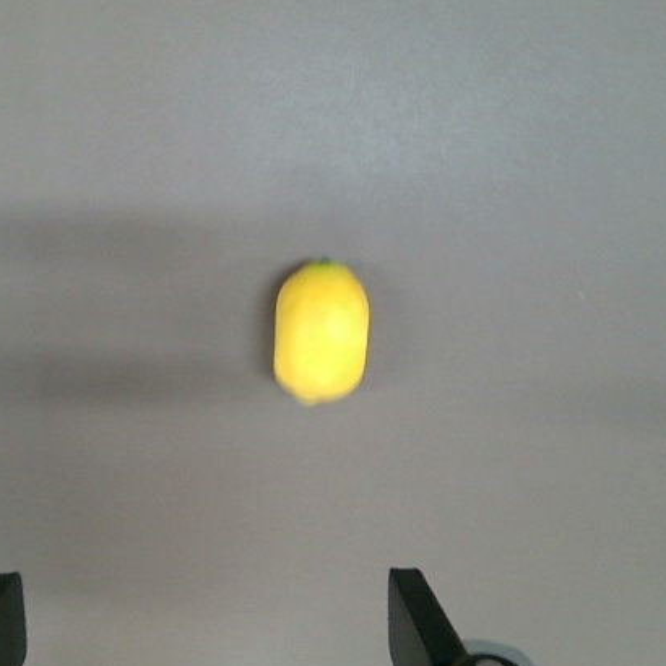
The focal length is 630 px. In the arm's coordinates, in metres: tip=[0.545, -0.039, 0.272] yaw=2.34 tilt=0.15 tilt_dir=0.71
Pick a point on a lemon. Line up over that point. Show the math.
Lemon: pixel (320, 302)
Going straight down, the gripper lands at: (231, 336)
Error right in the picture ≈ 0.053 m
Error up in the picture ≈ 0.032 m
Picture right, in the arm's axes = (cos(yaw), sin(yaw)) = (cos(2.34), sin(2.34)) = (-0.696, 0.718)
Picture up, in the arm's axes = (-sin(yaw), cos(yaw)) = (-0.718, -0.696)
Move = error right × picture right + error up × picture up = 0.053 × (-0.696, 0.718) + 0.032 × (-0.718, -0.696) = (-0.060, 0.016) m
New position = tip + move = (0.545, -0.039) + (-0.060, 0.016) = (0.485, -0.023) m
Distance to move = √((-0.060)² + 0.016²) = 0.062 m
Lined up before moving (within 0.02 m)? 0.062 ≥ 0.02, so no
